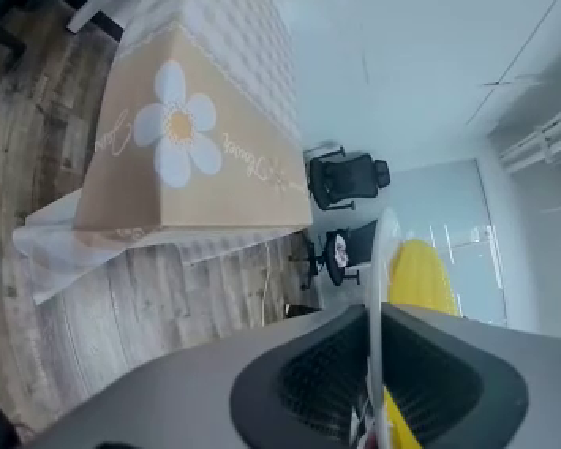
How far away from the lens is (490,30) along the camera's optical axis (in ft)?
1.99

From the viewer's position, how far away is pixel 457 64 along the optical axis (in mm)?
899

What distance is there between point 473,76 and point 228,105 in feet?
4.97

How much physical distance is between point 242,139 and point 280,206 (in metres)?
0.20

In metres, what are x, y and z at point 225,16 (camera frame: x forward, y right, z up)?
(0.400, -0.144, 0.407)

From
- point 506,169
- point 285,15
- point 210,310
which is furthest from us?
point 506,169

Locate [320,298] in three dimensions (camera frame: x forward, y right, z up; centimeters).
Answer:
(260.5, 40.2, -81.1)

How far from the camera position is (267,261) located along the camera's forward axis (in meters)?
1.92

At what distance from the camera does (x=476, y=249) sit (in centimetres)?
207.5

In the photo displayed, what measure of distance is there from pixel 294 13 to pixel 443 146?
2.26 meters

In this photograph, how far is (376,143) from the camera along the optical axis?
205.8cm

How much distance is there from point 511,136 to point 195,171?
3.17 m

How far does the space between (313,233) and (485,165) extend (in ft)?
7.17

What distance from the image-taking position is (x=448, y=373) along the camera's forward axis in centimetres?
5.7

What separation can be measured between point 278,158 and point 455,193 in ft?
8.04

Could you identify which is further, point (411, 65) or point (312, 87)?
point (312, 87)

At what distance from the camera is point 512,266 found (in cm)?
189.1

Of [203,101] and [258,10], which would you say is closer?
[203,101]

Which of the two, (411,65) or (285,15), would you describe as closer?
(285,15)

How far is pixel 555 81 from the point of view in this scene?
2.493 ft

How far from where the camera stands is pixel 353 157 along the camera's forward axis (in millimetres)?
2371

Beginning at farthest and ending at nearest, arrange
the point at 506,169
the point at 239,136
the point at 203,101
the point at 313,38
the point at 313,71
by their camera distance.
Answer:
the point at 506,169 > the point at 313,71 > the point at 313,38 > the point at 239,136 > the point at 203,101

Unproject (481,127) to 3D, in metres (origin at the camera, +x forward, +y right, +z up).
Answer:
(1.617, 1.865, 0.918)
